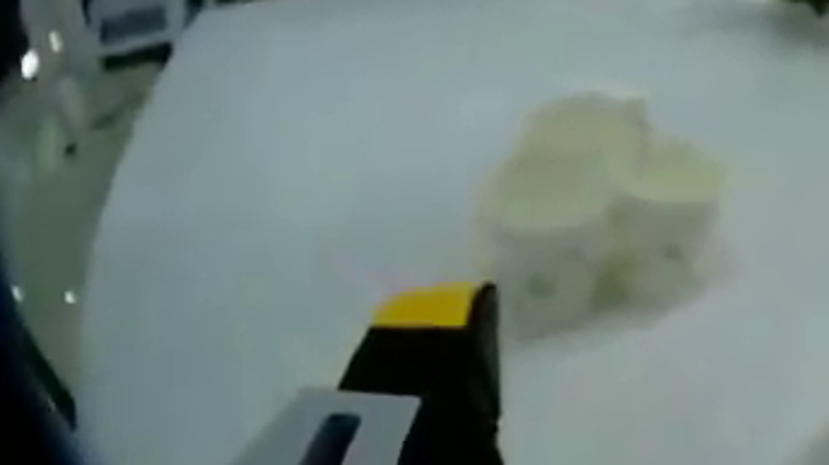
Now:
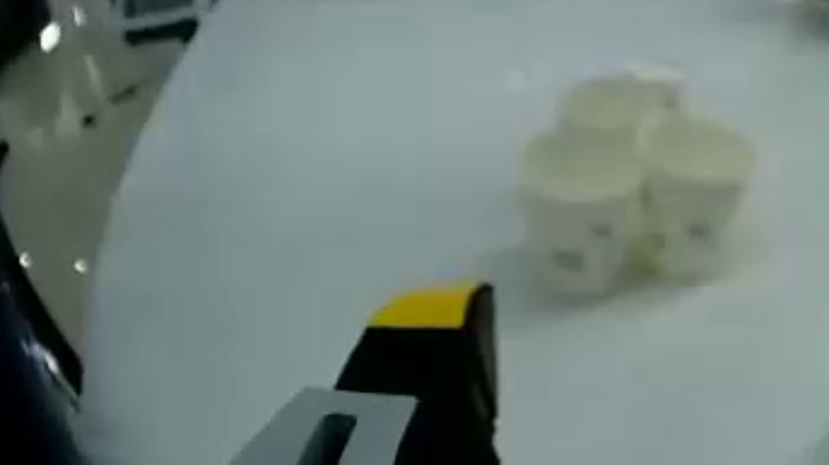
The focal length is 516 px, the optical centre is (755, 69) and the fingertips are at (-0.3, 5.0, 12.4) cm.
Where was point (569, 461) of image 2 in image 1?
out of view
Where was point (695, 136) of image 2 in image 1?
[662, 157]
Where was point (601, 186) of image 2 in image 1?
[568, 213]
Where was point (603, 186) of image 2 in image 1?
[571, 213]
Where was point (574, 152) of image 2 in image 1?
[541, 179]
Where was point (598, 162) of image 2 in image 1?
[566, 188]
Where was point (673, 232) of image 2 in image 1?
[646, 254]
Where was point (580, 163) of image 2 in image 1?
[547, 189]
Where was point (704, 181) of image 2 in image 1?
[673, 205]
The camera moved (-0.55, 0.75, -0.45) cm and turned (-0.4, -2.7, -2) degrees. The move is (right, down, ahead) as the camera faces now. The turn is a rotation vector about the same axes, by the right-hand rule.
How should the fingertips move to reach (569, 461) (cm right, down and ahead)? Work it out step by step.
In image 1: out of view, so can't triangulate
Depth: about 16.9 cm
Right of the camera: about -8.3 cm
Down from the camera: about 17.5 cm
Offset = (right, down, depth) - fingertips = (-8.3, 17.5, 16.9) - (-0.3, 5.0, 12.4) = (-8.0, 12.5, 4.5) cm
Would closing now pinch that exact spot? no
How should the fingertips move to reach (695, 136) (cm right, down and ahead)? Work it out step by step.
In image 1: (662, 157)
Lens distortion: too large to triangulate
Depth: about 31.2 cm
Right of the camera = (x - centre x) * depth / focal length = (695 - 755) * 31.2 / 516 = -3.6 cm
Down from the camera = (y - centre y) * depth / focal length = (136 - 69) * 31.2 / 516 = 4.1 cm
Offset = (right, down, depth) - fingertips = (-3.6, 4.1, 31.2) - (-0.3, 5.0, 12.4) = (-3.3, -0.9, 18.8) cm
Would closing now pinch that exact spot? no
